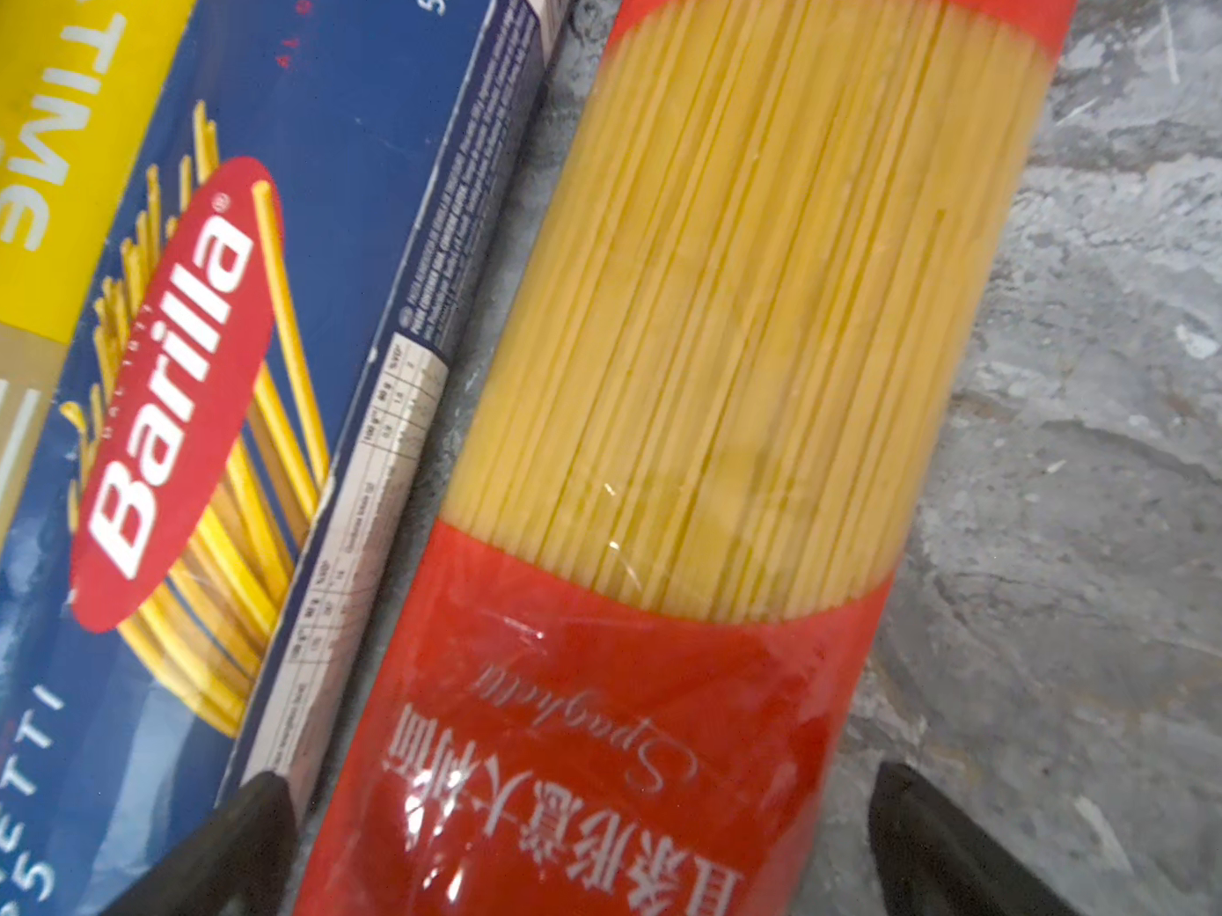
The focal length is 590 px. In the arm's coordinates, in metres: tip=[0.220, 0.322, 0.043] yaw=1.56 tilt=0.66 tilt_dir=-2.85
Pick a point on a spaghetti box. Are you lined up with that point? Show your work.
Spaghetti box: pixel (283, 280)
Going straight down, the gripper lands at: (570, 798)
Error right in the image ≈ -0.048 m
Error up in the image ≈ 0.082 m
Image right, in the arm's axes = (cos(yaw), sin(yaw)) = (cos(1.56), sin(1.56)) = (0.011, 1.000)
Image up, in the arm's axes = (-sin(yaw), cos(yaw)) = (-1.000, 0.011)
Move = error right × image right + error up × image up = -0.048 × (0.011, 1.000) + 0.082 × (-1.000, 0.011) = (-0.083, -0.047) m
New position = tip + move = (0.220, 0.322) + (-0.083, -0.047) = (0.137, 0.275) m
Distance to move = √((-0.083)² + (-0.047)²) = 0.095 m
Lined up (within 0.02 m)? 0.095 ≥ 0.02, so no
